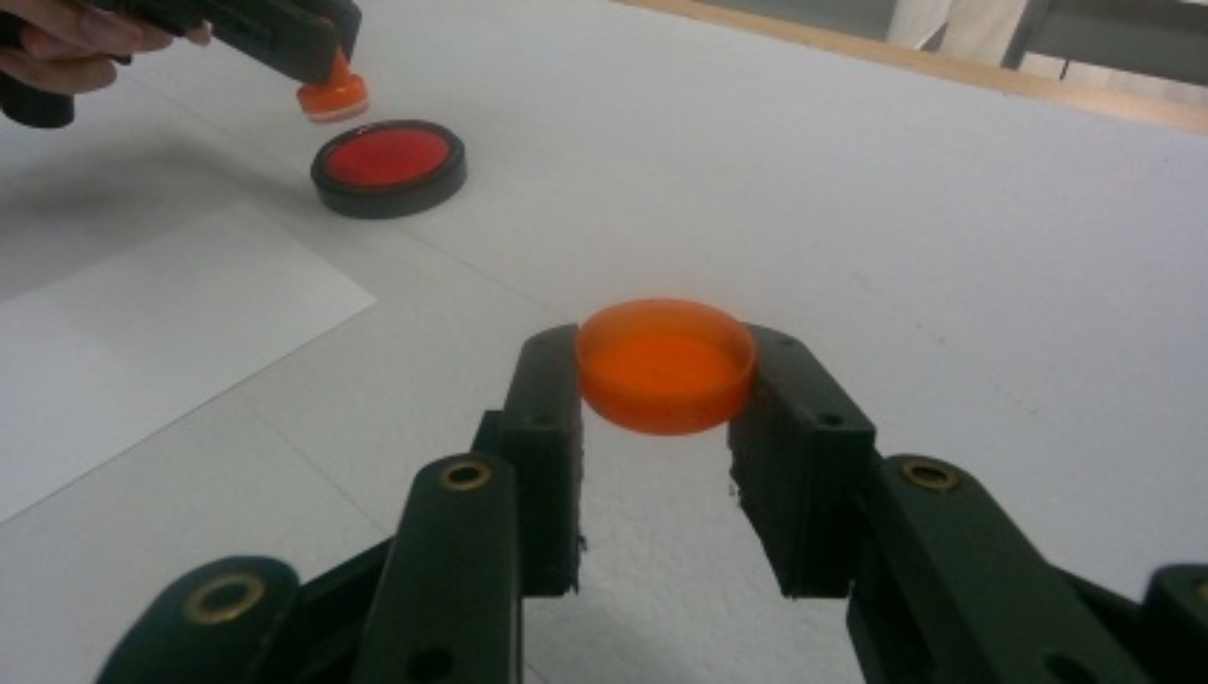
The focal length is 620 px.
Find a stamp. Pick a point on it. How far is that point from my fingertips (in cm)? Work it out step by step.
Where the fingertips would meet: at (652, 377), depth ~ 11.2 cm
Stamp: at (334, 95), depth ~ 23.3 cm
Ahead = object depth - fingertip depth = 23.3 - 11.2 = 12.1 cm
Right of the fingertips ~ -11.0 cm
Down from the fingertips ~ -9.9 cm
Distance = sqrt(ahead**2 + right**2 + down**2) = sqrt(12.1**2 + (-11.0)**2 + (-9.9)**2) = 19.1 cm
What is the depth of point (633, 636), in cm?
14.3
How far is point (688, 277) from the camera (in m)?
0.235
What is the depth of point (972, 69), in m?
0.419
